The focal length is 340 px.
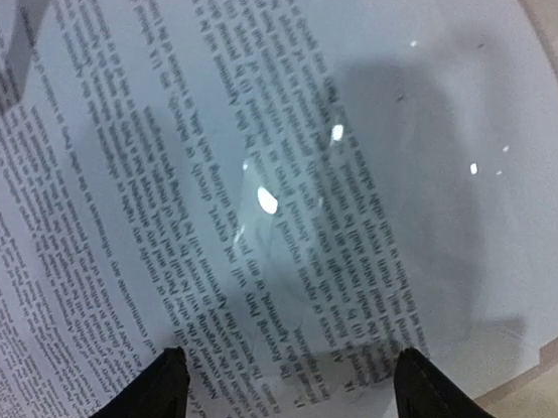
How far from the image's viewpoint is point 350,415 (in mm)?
101

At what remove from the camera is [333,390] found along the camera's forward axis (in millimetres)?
100

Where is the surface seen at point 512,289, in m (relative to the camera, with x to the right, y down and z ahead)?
(0.076, 0.027, 0.092)

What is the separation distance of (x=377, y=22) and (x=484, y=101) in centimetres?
4.0

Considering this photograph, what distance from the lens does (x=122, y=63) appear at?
94mm

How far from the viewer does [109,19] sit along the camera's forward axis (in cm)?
9.3

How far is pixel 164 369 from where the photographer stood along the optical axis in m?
0.082

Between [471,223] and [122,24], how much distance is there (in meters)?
0.127

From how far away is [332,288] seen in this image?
9.7cm

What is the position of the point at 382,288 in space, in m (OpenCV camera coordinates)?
(0.030, 0.023, 0.095)

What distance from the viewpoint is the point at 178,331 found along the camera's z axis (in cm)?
10.2

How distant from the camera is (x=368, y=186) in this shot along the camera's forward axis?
9.2cm

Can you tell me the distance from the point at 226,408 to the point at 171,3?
135mm

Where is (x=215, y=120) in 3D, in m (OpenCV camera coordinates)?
(-0.018, -0.025, 0.094)

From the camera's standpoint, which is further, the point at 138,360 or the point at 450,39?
the point at 138,360

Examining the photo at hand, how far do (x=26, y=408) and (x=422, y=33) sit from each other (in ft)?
0.738

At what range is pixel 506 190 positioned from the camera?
89 millimetres

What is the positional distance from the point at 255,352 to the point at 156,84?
8.7 centimetres

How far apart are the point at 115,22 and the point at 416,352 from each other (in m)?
0.139
